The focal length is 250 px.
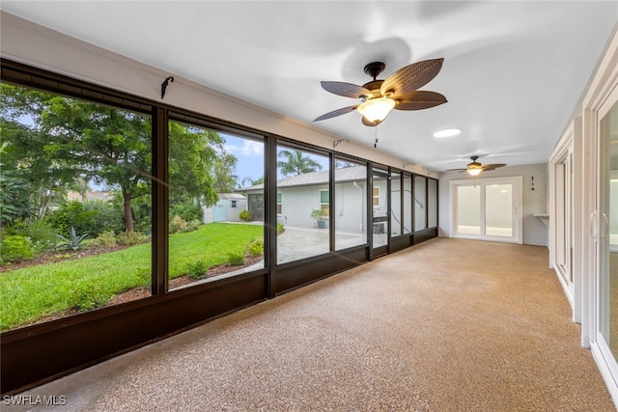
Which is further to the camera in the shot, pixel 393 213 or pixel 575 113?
pixel 393 213

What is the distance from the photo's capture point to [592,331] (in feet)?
6.72

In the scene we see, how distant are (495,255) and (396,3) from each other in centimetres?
626

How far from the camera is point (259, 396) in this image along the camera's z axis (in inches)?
63.2

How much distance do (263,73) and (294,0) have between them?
2.86 ft

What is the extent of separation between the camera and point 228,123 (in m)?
2.82

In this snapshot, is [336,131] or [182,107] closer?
[182,107]

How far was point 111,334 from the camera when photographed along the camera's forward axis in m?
2.05

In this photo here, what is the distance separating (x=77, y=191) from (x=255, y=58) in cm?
180

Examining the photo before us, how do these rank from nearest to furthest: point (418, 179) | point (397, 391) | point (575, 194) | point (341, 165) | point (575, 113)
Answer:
point (397, 391), point (575, 194), point (575, 113), point (341, 165), point (418, 179)

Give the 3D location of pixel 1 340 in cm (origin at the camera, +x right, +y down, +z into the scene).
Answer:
(-200, 87, 161)

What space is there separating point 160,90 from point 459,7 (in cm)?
239

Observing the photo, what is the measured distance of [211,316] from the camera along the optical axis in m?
2.69

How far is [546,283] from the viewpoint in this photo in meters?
3.73

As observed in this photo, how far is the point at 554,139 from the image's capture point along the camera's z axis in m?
4.45

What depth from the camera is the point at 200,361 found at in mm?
1961

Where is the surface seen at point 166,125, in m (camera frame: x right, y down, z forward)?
(-1.37, -0.77, 2.37)

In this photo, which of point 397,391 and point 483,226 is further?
point 483,226

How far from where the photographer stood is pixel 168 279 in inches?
94.3

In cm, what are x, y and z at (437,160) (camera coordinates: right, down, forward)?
(340, -120, 651)

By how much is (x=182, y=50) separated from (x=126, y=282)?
205 cm

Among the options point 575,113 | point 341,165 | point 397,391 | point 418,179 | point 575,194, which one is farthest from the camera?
point 418,179

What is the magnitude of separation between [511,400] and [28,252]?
11.3ft
